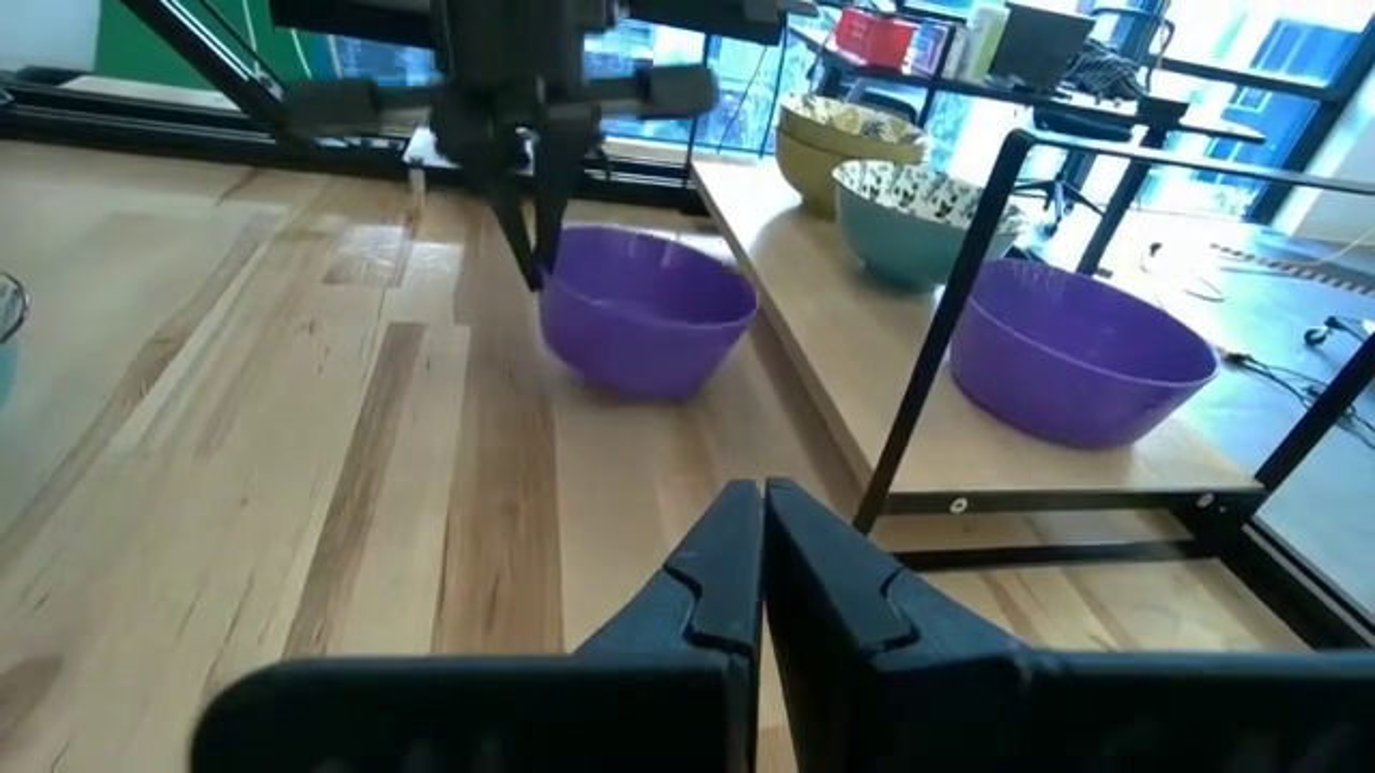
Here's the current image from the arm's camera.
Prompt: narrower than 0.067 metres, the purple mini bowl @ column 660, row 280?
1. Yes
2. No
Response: 2. No

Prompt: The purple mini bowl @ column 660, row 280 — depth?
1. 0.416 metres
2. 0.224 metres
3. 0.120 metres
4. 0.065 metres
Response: 1. 0.416 metres

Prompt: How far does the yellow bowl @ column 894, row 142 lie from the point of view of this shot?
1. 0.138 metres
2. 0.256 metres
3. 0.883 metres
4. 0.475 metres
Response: 4. 0.475 metres

